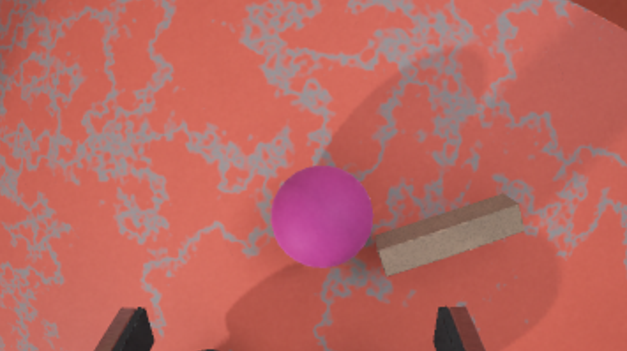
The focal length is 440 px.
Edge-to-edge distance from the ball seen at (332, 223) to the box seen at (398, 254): 0.3 inches
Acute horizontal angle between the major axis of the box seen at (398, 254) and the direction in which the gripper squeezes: 19 degrees
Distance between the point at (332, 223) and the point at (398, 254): 1.9 inches
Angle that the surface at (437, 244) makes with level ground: 1 degree
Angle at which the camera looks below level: 79 degrees
